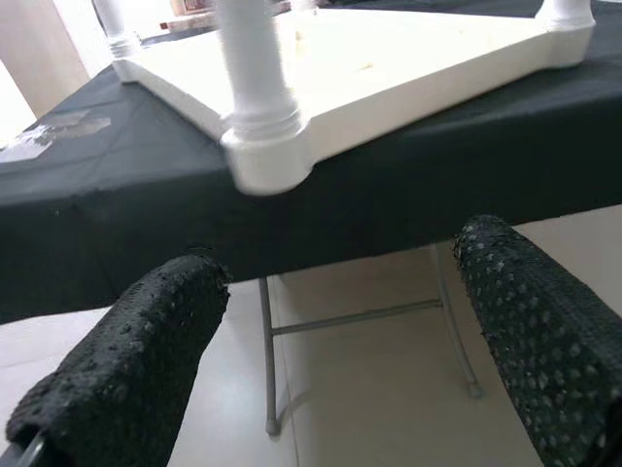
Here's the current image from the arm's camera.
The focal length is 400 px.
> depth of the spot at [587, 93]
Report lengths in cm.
Its depth is about 27.8 centimeters.
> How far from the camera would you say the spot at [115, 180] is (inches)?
Estimated at 10.8 inches.
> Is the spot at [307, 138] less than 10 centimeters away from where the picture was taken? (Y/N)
N
